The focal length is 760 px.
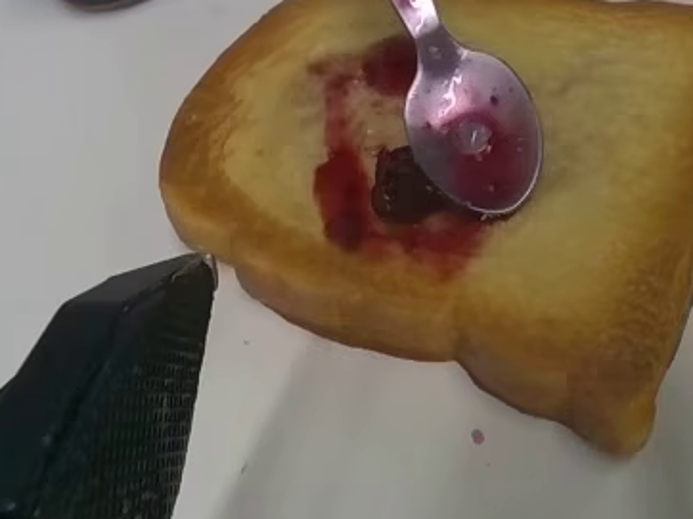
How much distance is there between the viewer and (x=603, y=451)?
13.8 centimetres

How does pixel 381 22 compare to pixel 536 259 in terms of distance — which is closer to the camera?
pixel 536 259

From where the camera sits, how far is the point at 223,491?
16.2 cm

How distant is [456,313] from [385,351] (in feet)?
0.076

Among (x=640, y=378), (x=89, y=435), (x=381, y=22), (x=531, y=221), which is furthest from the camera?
(x=381, y=22)

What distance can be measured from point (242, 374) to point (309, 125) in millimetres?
61

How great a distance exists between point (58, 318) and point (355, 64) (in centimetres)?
13.5

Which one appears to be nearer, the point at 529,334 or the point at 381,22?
the point at 529,334

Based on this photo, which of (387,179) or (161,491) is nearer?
(161,491)

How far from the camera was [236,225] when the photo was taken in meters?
0.173

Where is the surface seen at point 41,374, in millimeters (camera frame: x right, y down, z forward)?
(-27, 10, 70)

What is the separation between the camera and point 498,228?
0.507 ft

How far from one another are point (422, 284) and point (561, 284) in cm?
2.7

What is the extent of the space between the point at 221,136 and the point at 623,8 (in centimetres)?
10.5

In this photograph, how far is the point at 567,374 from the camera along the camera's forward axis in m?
0.133

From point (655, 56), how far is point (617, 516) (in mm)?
102

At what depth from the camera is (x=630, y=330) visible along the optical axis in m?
0.134

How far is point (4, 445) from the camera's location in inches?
2.52

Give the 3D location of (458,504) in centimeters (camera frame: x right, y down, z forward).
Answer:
(2.2, 4.7, 14.8)

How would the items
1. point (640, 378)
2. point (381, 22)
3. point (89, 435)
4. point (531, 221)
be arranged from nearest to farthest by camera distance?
point (89, 435)
point (640, 378)
point (531, 221)
point (381, 22)

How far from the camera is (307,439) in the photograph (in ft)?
0.538

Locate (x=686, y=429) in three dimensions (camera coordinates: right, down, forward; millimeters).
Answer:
(66, 33, 145)

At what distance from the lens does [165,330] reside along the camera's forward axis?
8.5 centimetres
